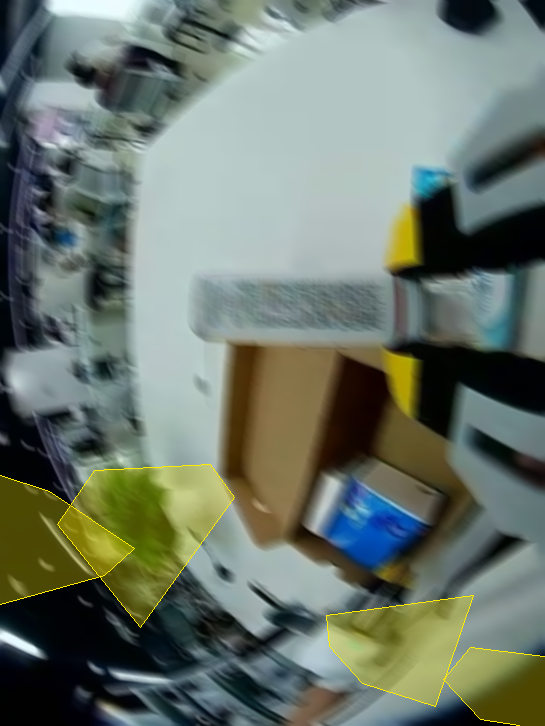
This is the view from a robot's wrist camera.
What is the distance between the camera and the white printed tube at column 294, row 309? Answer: 0.099 meters
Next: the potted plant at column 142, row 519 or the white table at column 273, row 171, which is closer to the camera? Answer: the white table
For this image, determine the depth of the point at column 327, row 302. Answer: 0.098 meters
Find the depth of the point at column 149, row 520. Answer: 0.609 meters
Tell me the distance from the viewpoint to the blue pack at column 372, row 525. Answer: 0.257 meters
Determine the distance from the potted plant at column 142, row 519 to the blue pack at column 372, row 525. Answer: 0.643 meters
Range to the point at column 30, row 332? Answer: 4.161 meters
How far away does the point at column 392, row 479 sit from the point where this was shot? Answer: 0.271 meters
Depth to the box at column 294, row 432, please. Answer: 0.295 meters
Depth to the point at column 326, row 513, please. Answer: 0.300 meters
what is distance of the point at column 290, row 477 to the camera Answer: 0.308 meters
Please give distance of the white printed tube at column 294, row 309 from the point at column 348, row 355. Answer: 0.125 meters
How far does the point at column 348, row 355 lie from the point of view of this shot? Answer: 0.212 meters
